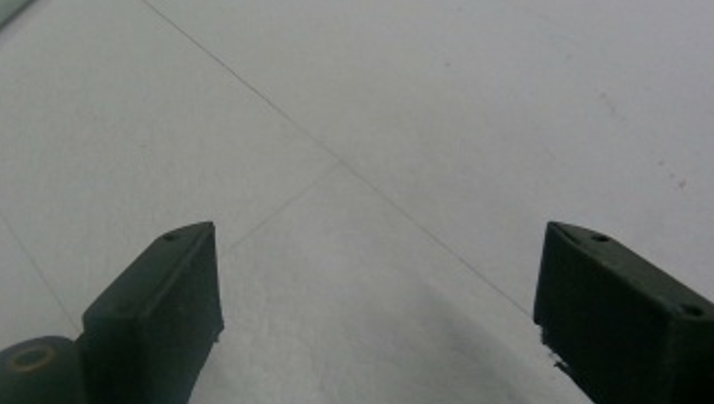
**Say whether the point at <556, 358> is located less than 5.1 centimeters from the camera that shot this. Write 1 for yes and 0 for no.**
0

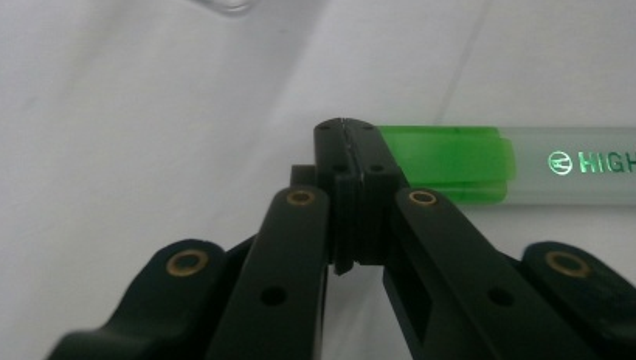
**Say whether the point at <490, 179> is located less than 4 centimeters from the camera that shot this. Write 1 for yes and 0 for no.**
0

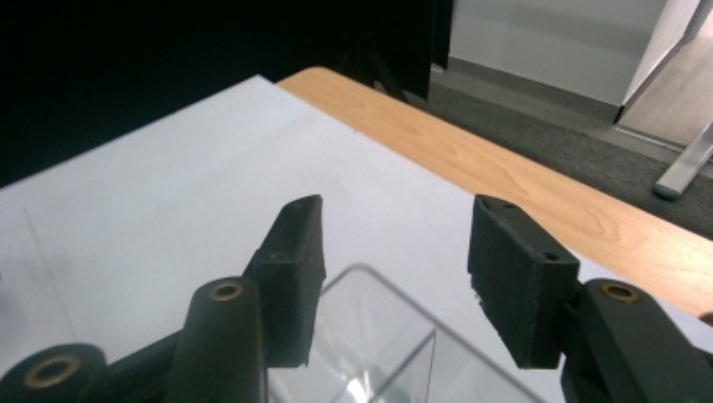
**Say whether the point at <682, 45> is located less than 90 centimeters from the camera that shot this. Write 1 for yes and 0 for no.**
0

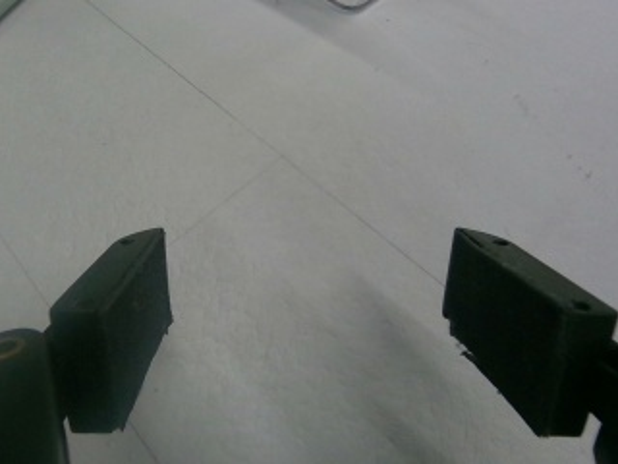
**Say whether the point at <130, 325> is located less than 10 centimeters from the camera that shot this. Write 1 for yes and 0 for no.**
1

